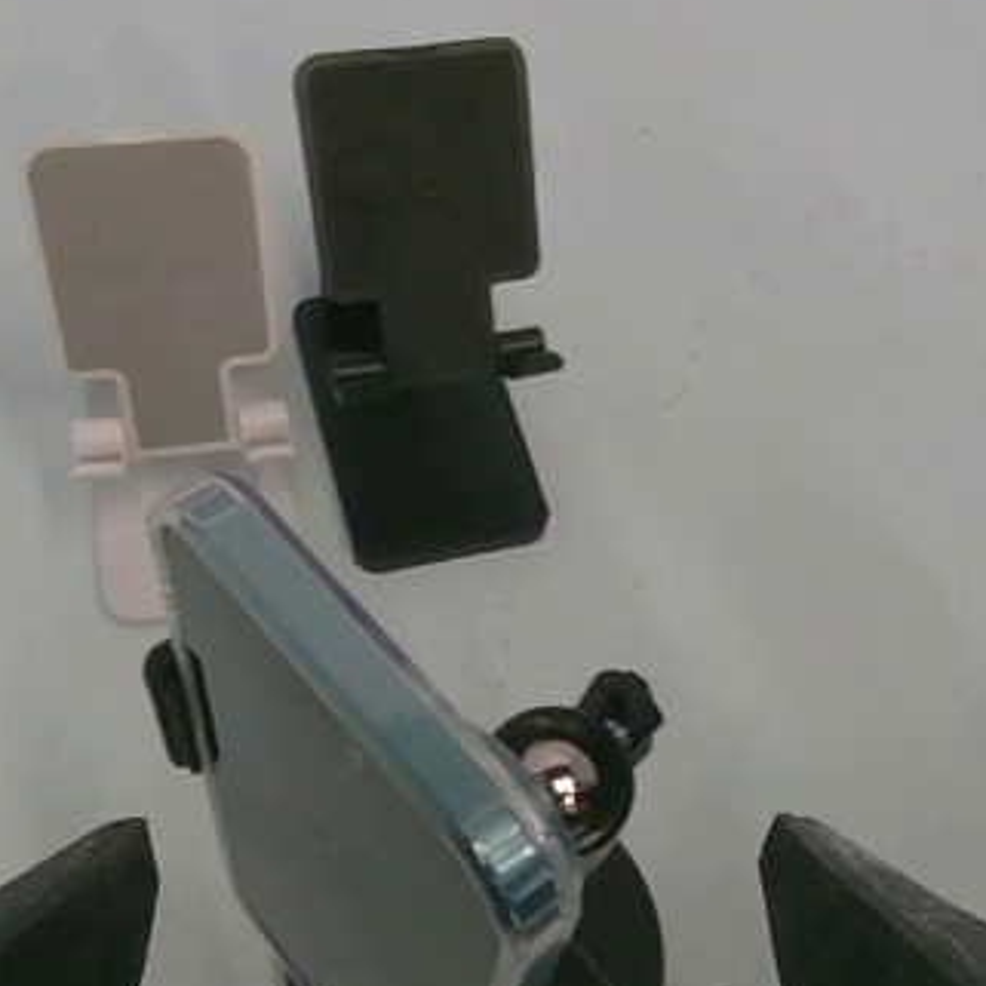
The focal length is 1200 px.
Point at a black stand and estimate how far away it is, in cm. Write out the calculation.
Position in the image: (425, 296)
Endpoints: (393, 49), (452, 556)
Size in the image = √((452 - 393)² + (556 - 49)²) = 510 px
Actual size ≈ 15.6 cm
Distance from the camera = focal length × actual size / size in the image = 1200 × 15.6 / 510 = 36.7 cm
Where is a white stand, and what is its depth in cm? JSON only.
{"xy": [164, 327], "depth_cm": 35.0}
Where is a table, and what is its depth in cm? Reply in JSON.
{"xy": [956, 327], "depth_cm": 48.0}
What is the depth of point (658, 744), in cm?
39.6
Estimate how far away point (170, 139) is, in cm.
32.0
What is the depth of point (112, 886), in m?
0.13
